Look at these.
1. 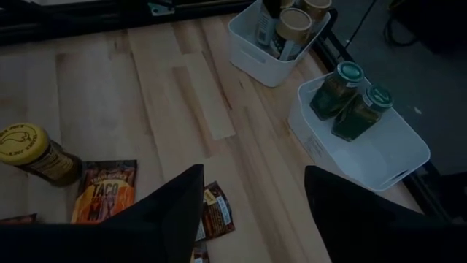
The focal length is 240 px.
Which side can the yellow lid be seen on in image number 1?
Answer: left
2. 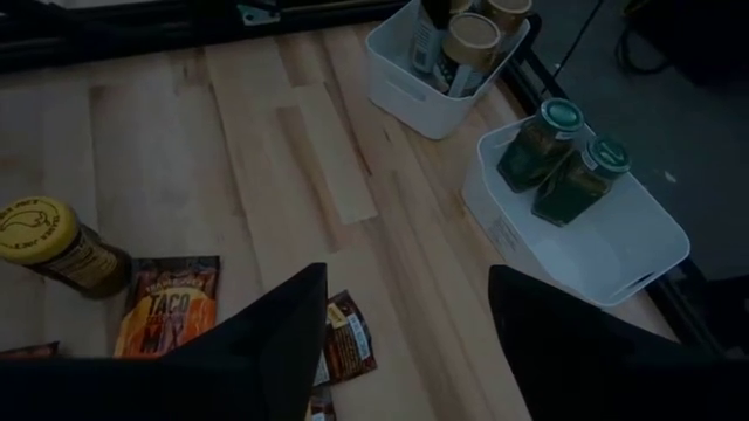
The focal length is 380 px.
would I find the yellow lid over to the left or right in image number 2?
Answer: left
